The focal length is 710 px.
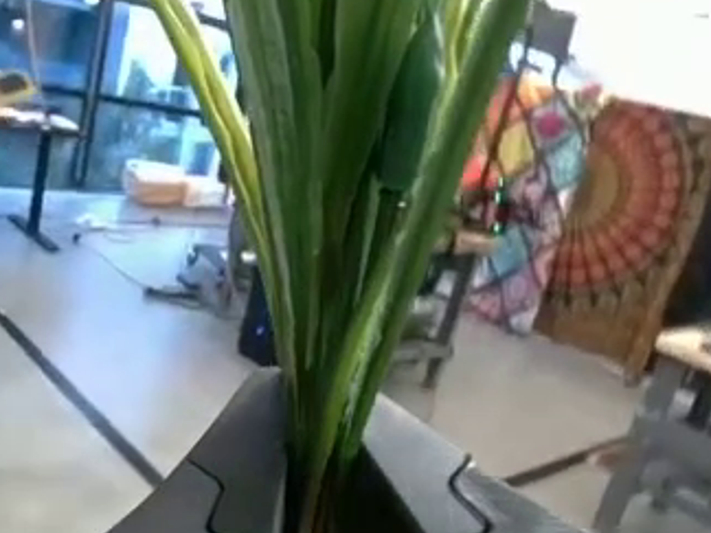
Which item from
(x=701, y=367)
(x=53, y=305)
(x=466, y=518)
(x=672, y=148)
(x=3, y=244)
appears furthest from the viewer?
(x=672, y=148)

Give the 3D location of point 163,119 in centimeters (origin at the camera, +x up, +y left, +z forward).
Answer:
(107.3, 140.5, 508.7)

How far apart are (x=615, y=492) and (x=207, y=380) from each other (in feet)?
5.500

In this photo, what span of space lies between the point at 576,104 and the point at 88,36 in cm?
318.7

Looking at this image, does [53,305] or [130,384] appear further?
[53,305]

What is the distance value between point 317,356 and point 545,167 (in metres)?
4.974

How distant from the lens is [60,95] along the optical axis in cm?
456.5

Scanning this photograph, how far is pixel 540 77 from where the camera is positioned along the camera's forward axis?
4850 mm

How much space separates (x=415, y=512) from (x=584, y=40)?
499.0 cm

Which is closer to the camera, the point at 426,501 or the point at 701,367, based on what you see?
the point at 426,501

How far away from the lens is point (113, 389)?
2761 millimetres

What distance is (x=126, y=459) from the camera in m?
2.329

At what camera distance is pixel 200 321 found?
3.684 m

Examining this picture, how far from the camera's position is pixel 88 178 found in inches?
189.22

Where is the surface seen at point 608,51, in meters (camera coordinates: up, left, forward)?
(1.292, -1.498, 4.590)

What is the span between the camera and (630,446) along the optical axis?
9.137ft

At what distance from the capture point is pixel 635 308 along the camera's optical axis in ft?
15.254

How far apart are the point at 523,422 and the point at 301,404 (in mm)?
3690

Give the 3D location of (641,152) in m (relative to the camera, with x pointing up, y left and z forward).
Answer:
(0.677, -1.680, 4.565)

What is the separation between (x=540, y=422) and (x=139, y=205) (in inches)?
123.09

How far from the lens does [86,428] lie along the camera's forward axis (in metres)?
2.430

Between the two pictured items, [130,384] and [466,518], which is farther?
[130,384]

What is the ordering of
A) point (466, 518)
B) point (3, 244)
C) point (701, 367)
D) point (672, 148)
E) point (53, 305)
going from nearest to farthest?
point (466, 518) < point (701, 367) < point (53, 305) < point (3, 244) < point (672, 148)
